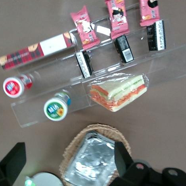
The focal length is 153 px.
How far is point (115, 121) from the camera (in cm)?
60.5
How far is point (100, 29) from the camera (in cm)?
53.5
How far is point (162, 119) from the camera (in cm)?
58.6
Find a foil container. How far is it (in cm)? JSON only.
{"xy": [89, 162], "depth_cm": 59.1}
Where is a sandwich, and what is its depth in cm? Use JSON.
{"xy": [119, 92], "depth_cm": 33.9}
